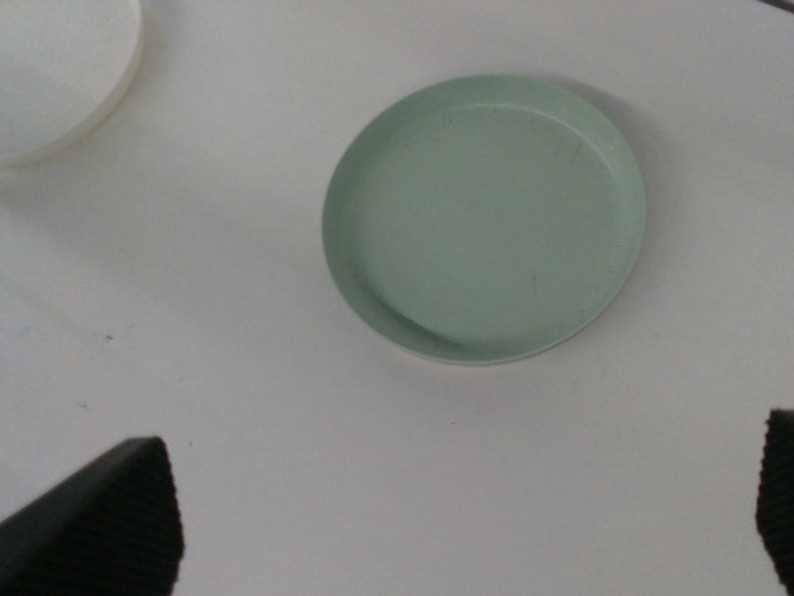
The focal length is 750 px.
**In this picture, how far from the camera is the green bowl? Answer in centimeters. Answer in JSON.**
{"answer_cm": 43.9}

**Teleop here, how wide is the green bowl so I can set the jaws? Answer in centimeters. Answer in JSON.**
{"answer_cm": 18.5}

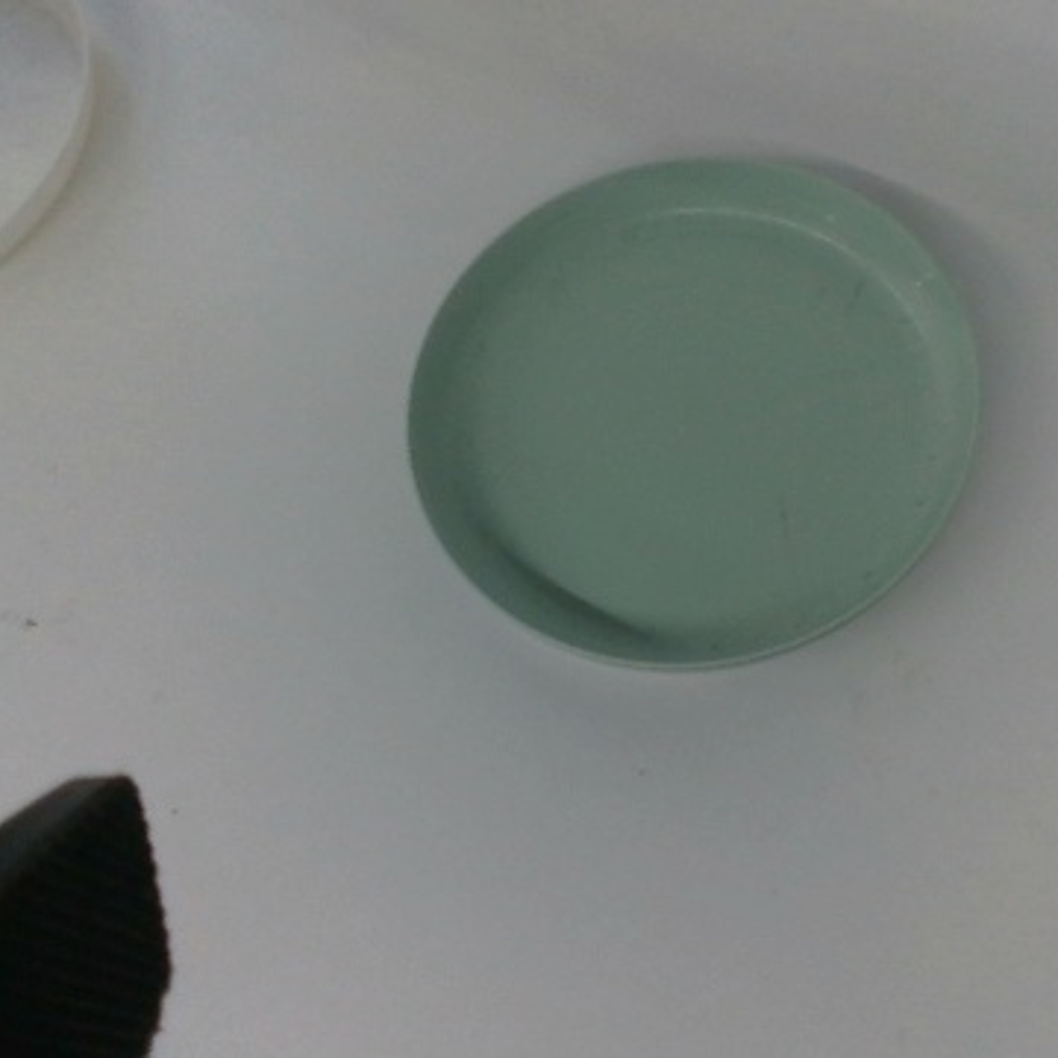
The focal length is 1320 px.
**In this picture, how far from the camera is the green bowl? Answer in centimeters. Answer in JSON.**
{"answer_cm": 44.1}

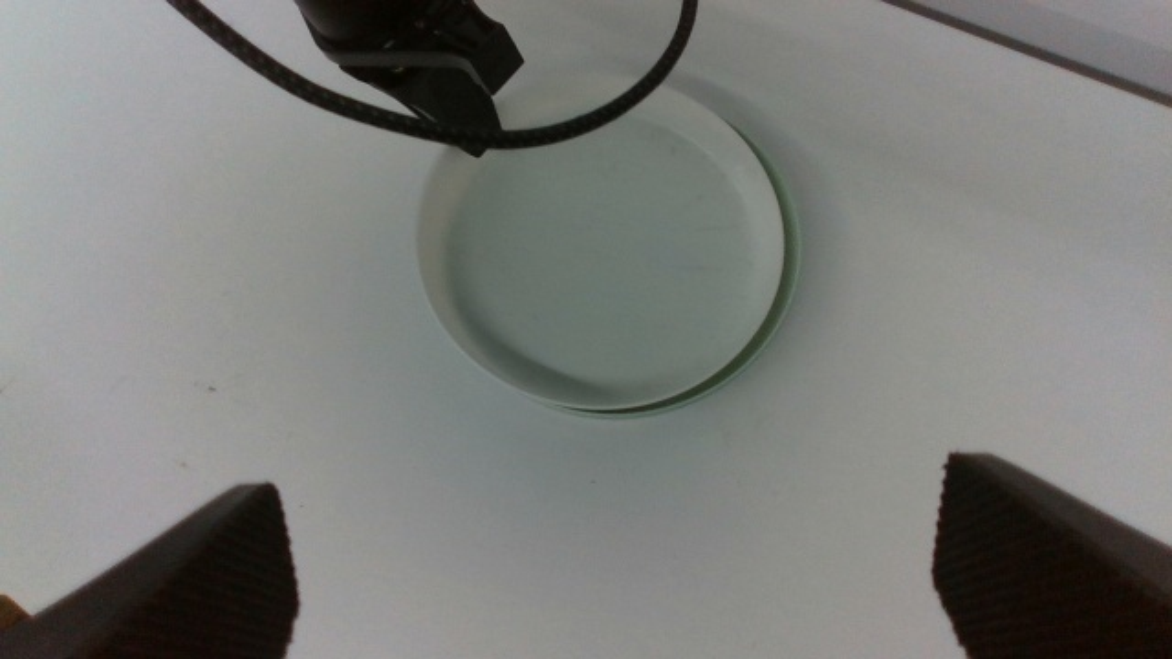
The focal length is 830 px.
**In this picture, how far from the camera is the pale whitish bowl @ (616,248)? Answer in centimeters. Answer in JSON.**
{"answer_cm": 44.3}

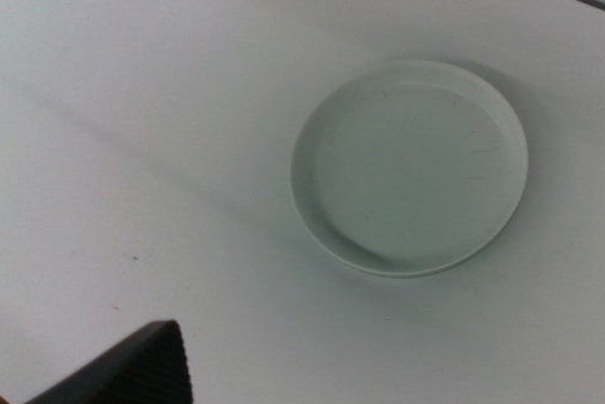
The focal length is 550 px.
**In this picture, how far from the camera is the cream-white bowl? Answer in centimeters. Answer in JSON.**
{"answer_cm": 44.3}

